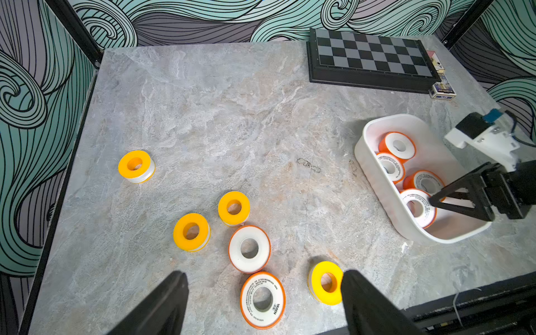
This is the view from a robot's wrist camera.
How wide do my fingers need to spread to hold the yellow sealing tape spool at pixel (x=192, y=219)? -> 2.5 inches
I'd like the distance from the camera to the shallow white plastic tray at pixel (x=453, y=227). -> 13.8 inches
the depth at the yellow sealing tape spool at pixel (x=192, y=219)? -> 13.3 inches
